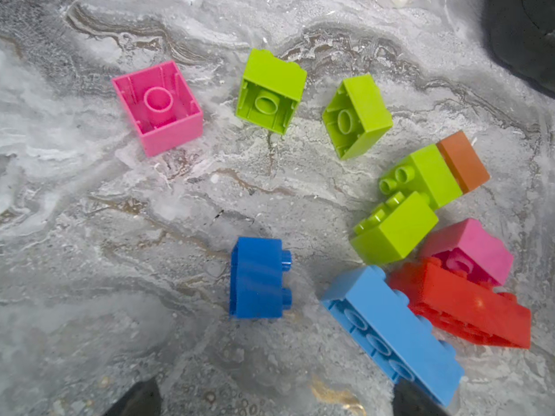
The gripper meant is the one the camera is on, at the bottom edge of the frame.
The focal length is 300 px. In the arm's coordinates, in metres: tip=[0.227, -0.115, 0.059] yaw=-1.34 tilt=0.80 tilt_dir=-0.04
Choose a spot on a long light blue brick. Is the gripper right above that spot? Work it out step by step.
Long light blue brick: pixel (393, 334)
Where the gripper would land: (246, 375)
Gap right in the image ≈ 0.061 m
Gap up in the image ≈ 0.018 m
Image right, in the arm's axes = (cos(yaw), sin(yaw)) = (cos(-1.34), sin(-1.34)) = (0.229, -0.973)
Image up, in the arm's axes = (-sin(yaw), cos(yaw)) = (0.973, 0.229)
Move = gap right × image right + gap up × image up = 0.061 × (0.229, -0.973) + 0.018 × (0.973, 0.229) = (0.031, -0.055) m
New position = tip + move = (0.227, -0.115) + (0.031, -0.055) = (0.258, -0.170) m
Length of the move = √(0.031² + (-0.055)²) = 0.063 m
Lined up (within 0.02 m)? 0.063 ≥ 0.02, so no
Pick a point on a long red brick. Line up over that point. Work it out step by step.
Long red brick: pixel (465, 303)
Where the gripper would land: (246, 375)
Gap right in the image ≈ 0.103 m
Gap up in the image ≈ 0.031 m
Image right, in the arm's axes = (cos(yaw), sin(yaw)) = (cos(-1.34), sin(-1.34)) = (0.229, -0.973)
Image up, in the arm's axes = (-sin(yaw), cos(yaw)) = (0.973, 0.229)
Move = gap right × image right + gap up × image up = 0.103 × (0.229, -0.973) + 0.031 × (0.973, 0.229) = (0.054, -0.093) m
New position = tip + move = (0.227, -0.115) + (0.054, -0.093) = (0.281, -0.208) m
Length of the move = √(0.054² + (-0.093)²) = 0.108 m
Lined up before moving (within 0.02 m)? 0.108 ≥ 0.02, so no
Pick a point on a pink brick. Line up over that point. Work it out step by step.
Pink brick: pixel (157, 108)
Where the gripper would land: (246, 375)
Gap right in the image ≈ -0.052 m
Gap up in the image ≈ 0.121 m
Image right, in the arm's axes = (cos(yaw), sin(yaw)) = (cos(-1.34), sin(-1.34)) = (0.229, -0.973)
Image up, in the arm's axes = (-sin(yaw), cos(yaw)) = (0.973, 0.229)
Move = gap right × image right + gap up × image up = -0.052 × (0.229, -0.973) + 0.121 × (0.973, 0.229) = (0.106, 0.078) m
New position = tip + move = (0.227, -0.115) + (0.106, 0.078) = (0.333, -0.037) m
Length of the move = √(0.106² + 0.078²) = 0.132 m
Lined up before moving (within 0.02 m)? 0.132 ≥ 0.02, so no
